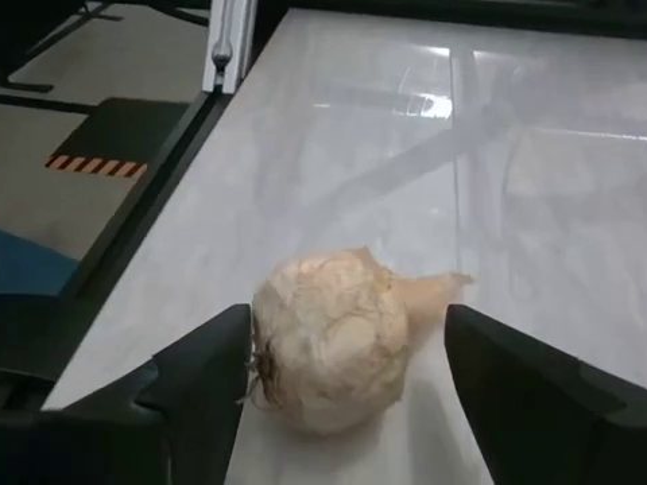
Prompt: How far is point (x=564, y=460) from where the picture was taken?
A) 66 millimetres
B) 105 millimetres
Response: A

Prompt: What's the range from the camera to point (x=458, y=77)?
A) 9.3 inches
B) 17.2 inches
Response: A

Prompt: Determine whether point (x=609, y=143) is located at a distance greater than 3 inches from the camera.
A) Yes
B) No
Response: A

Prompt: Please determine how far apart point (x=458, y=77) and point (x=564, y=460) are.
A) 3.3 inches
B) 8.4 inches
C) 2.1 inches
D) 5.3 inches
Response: B

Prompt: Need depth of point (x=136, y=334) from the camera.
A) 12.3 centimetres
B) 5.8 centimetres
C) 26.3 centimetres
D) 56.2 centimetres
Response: A

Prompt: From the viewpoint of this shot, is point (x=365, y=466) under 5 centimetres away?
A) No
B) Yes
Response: A

